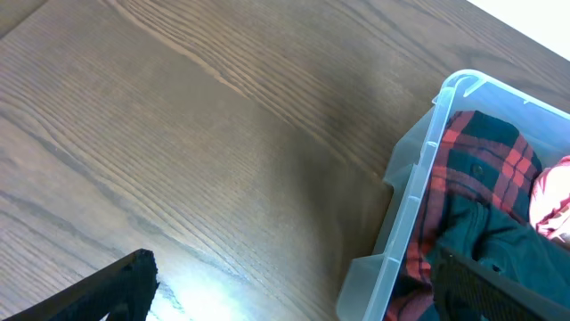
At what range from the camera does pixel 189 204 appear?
33.5 centimetres

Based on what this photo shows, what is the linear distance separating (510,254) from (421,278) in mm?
66

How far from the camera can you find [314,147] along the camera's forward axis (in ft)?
1.211

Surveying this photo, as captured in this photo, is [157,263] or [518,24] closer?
[157,263]

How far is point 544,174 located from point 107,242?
1.490 feet

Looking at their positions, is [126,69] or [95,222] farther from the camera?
[126,69]

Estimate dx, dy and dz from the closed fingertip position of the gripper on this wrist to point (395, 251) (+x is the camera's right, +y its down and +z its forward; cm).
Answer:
(8.3, 3.4, 12.1)

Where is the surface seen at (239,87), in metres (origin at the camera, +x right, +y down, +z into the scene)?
(-0.062, -0.096, 0.378)

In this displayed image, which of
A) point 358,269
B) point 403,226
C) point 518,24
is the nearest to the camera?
point 403,226

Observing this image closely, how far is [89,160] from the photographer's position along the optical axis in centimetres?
33.6

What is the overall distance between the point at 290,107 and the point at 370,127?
0.110m

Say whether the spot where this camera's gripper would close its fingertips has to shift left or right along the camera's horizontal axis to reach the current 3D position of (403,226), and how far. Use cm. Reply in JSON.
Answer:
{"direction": "right", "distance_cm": 9.1}

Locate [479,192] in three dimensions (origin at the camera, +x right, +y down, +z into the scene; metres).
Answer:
(0.177, 0.028, 0.262)

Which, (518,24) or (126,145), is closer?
(126,145)

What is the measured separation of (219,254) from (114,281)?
260 mm

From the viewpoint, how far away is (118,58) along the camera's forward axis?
1.217ft

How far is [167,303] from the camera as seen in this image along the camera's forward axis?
308 millimetres

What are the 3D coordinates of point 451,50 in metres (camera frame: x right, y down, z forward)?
(0.250, -0.167, 0.433)

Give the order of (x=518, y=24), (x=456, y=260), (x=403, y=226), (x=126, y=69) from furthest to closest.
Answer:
(x=518, y=24) → (x=126, y=69) → (x=403, y=226) → (x=456, y=260)

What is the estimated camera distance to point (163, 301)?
0.308 metres

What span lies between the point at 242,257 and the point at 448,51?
415 millimetres

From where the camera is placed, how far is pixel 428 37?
0.435 metres

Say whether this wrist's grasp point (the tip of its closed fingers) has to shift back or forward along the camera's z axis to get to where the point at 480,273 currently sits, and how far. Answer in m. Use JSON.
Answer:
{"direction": "back", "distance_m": 0.024}

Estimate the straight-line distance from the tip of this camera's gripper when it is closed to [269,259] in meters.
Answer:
0.248

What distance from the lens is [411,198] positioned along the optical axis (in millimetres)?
225

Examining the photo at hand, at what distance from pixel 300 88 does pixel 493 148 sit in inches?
9.02

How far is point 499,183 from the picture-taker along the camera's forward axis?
0.887 feet
